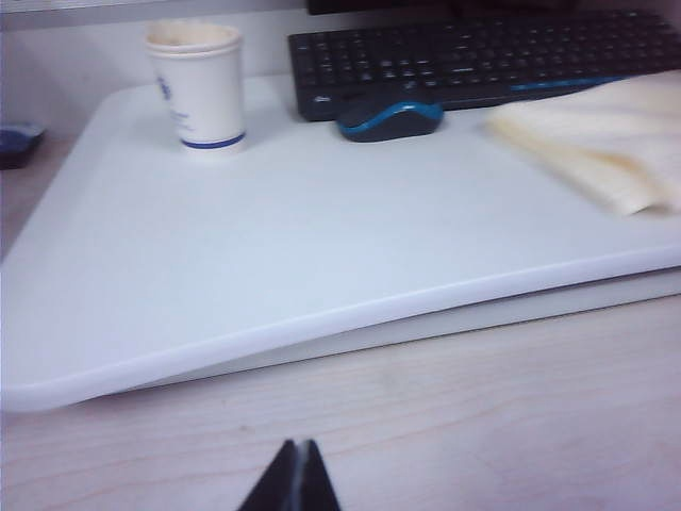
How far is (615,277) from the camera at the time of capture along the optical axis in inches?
11.41

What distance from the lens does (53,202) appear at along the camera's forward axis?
0.33 m

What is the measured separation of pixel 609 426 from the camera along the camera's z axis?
0.807 feet

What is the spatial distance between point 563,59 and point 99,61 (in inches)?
19.50

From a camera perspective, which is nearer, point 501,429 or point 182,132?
point 501,429

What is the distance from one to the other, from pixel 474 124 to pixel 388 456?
29.4cm

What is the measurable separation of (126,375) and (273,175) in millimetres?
182

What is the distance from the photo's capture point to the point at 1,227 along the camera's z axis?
402 millimetres

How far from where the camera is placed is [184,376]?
257mm

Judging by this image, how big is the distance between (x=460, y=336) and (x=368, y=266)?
8.3cm

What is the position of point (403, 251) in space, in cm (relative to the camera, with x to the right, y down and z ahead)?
(3.0, -0.3, 26.5)

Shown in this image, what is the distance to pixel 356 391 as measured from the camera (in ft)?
0.87

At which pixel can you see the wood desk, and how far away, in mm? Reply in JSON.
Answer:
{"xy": [447, 414], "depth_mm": 253}

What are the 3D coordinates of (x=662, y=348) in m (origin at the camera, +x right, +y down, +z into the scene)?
(0.185, 0.054, 0.287)

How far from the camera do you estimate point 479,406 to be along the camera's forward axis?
0.26 metres

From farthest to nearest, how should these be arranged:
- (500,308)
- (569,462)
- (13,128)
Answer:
(13,128) → (500,308) → (569,462)

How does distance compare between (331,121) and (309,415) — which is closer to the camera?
(309,415)

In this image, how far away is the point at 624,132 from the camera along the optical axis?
0.38 m
